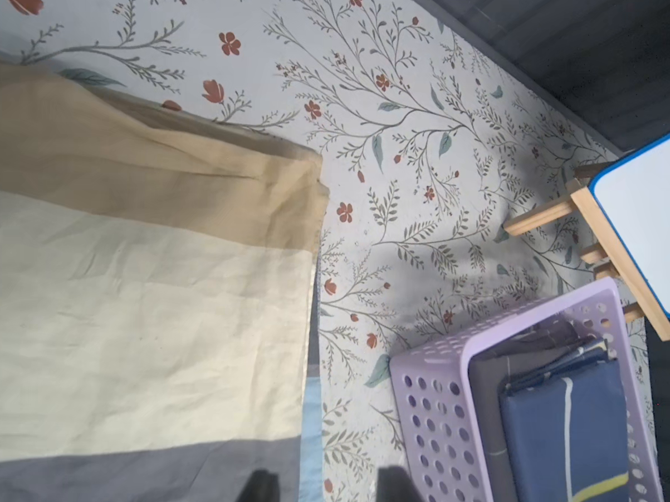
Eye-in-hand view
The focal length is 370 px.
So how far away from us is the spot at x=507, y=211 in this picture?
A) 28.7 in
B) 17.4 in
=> B
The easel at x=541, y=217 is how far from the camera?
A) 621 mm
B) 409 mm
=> B
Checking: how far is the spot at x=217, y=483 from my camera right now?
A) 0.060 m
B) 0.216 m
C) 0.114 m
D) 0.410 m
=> B
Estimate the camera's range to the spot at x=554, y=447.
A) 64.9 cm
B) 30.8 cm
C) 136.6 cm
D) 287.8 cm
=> B
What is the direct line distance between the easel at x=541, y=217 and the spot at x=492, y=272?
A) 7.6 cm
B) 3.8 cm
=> A
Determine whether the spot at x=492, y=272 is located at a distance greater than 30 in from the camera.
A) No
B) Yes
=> A
